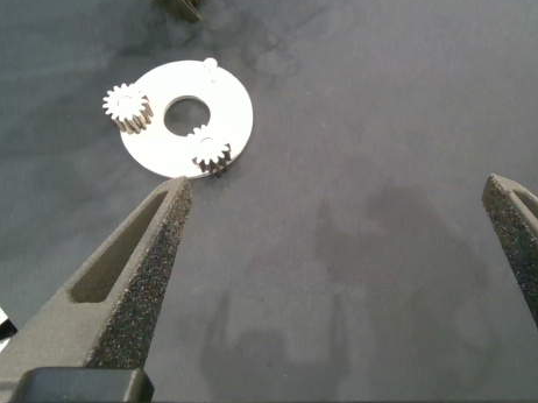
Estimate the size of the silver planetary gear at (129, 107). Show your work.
Real size ≈ 4.7 cm
Edges: (113, 90), (146, 126)
Size in the image = √((146 − 113)² + (126 − 90)²) = 49 px
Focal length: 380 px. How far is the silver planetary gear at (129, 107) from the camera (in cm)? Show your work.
Depth = focal length × real size / size in the image = 380 × 4.7 / 49 = 36.4 cm
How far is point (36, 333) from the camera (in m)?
0.07
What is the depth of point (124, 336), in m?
0.08
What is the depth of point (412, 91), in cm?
43.7
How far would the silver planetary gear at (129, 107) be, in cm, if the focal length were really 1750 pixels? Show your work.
Depth = focal length × real size / size in the image = 1750 × 4.7 / 49 = 167.9 cm
